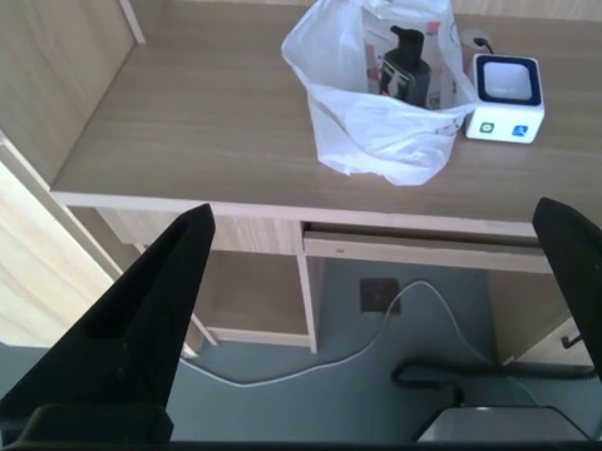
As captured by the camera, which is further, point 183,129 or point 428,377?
point 428,377

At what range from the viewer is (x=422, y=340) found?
1094 mm

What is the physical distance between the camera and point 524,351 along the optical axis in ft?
2.95

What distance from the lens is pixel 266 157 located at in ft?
1.84

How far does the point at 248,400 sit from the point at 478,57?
897mm

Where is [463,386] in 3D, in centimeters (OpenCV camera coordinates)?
(40.7, 40.8, 103.0)

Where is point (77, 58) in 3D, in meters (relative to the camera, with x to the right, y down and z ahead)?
(-0.297, -0.222, 0.581)

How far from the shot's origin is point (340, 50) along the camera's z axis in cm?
61.9

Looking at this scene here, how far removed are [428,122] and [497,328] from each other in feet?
2.66

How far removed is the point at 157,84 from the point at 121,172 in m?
0.18

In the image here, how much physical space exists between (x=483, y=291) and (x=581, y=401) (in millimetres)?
354

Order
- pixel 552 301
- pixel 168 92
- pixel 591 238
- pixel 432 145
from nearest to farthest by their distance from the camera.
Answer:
pixel 591 238
pixel 432 145
pixel 168 92
pixel 552 301

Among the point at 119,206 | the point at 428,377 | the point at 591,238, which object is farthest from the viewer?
the point at 428,377

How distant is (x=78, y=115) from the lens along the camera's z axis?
59.1 cm

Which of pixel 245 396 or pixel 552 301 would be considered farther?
pixel 245 396

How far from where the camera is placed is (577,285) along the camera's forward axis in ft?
0.33

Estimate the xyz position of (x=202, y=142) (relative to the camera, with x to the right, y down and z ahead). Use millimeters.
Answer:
(-134, -112, 582)

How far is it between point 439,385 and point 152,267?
1.08 m

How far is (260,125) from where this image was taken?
0.60 metres

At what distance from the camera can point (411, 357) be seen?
1071 millimetres

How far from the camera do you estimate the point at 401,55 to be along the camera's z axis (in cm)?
49.9

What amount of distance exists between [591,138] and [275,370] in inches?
33.71

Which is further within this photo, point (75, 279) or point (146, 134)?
point (75, 279)
